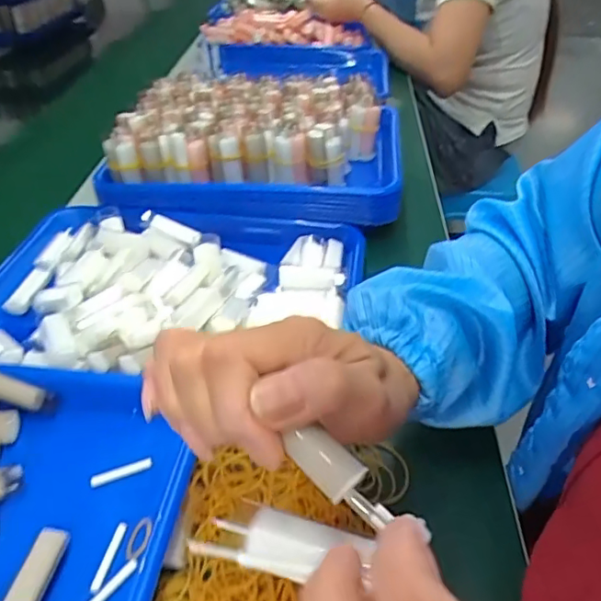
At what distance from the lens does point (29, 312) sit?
19.13 inches

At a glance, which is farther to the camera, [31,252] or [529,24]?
[529,24]

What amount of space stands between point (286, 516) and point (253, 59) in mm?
941

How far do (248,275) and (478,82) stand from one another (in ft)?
2.594

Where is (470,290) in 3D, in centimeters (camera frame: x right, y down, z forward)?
(9.5, -0.5, 30.9)

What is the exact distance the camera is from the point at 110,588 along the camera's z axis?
29.7cm

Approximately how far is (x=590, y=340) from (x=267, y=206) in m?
0.371

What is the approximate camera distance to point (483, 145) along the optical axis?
4.134 ft

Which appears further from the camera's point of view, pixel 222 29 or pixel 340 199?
pixel 222 29

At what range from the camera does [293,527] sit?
213mm

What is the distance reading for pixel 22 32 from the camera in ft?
3.755

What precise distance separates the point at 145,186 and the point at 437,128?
32.68 inches

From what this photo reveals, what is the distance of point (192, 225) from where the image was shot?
0.565m

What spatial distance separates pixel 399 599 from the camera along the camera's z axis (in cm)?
13.4

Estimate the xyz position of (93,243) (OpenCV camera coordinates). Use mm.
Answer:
(-196, -53, 517)

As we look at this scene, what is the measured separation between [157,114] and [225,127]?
86mm

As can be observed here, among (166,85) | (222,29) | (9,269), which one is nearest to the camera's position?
(9,269)

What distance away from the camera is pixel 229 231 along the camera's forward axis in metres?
0.560

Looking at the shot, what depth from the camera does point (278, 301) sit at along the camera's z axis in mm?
463

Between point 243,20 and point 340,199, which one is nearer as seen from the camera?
point 340,199

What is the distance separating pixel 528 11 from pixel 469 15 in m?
0.162

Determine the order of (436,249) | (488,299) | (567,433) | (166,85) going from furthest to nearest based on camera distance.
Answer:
(166,85) > (436,249) > (488,299) > (567,433)

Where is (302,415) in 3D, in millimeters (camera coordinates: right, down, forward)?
(1, 42, 199)
